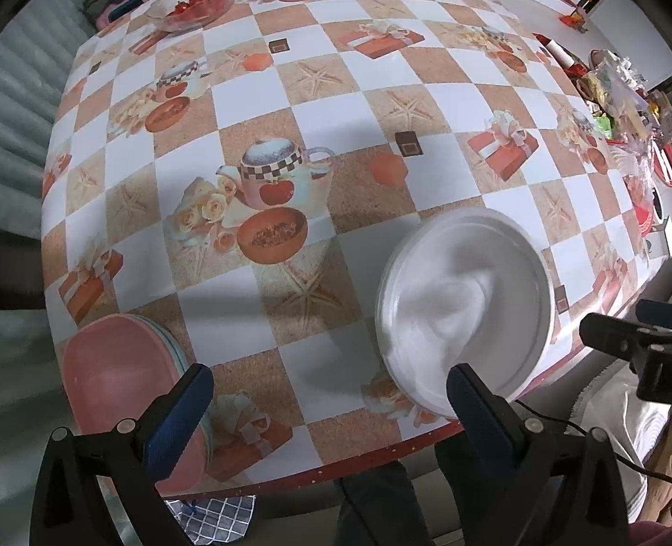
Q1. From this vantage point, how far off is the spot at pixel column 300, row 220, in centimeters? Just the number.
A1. 19.7

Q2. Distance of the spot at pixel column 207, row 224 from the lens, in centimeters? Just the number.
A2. 19.4

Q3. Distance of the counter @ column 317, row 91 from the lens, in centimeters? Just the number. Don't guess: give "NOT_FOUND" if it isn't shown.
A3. 20.9

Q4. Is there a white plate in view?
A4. Yep.

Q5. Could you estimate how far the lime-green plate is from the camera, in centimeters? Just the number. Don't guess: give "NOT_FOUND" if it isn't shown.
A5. NOT_FOUND

